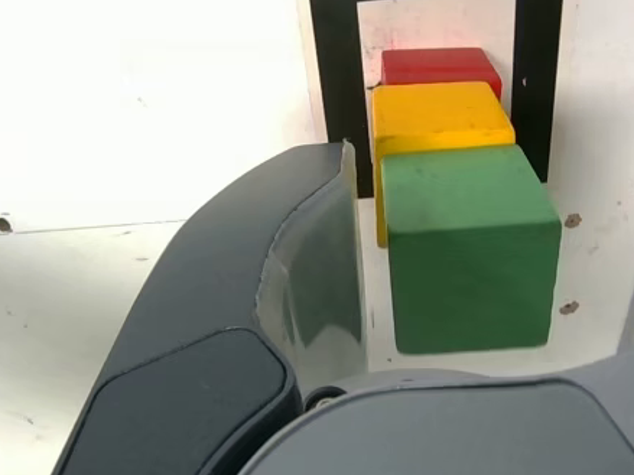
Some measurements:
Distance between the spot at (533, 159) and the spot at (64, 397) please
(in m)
0.301 m
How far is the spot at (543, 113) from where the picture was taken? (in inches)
9.2 in
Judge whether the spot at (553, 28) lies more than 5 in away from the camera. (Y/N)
Y
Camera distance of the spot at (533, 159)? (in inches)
9.7 in
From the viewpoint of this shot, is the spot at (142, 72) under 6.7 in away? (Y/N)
N
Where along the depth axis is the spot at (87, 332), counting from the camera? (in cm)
32.0 cm
